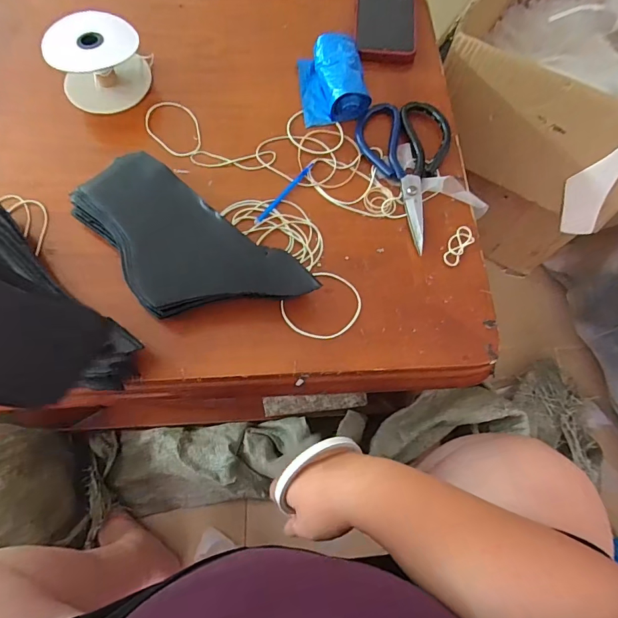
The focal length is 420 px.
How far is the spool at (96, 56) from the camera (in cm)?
49.6
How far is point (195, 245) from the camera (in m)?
0.383
